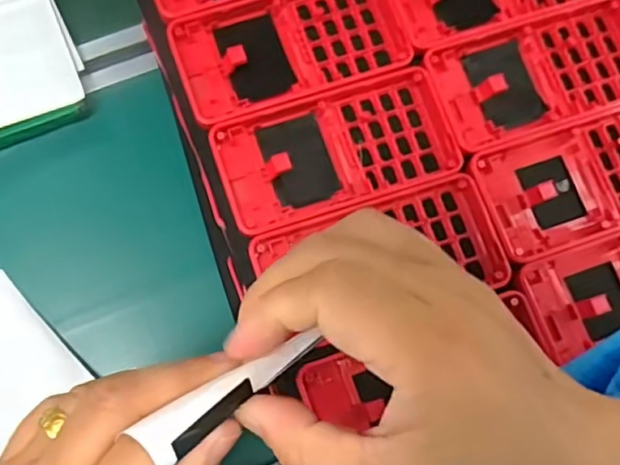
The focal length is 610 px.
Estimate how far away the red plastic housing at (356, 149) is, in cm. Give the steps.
Edges: (221, 189), (443, 120)
Physical size ≈ 12.2 cm
Size in pixels = √((443 - 221)² + (189 - 120)²) = 232 px
Distance = focal length × physical size / size in pixels = 610 × 12.2 / 232 = 32.1 cm
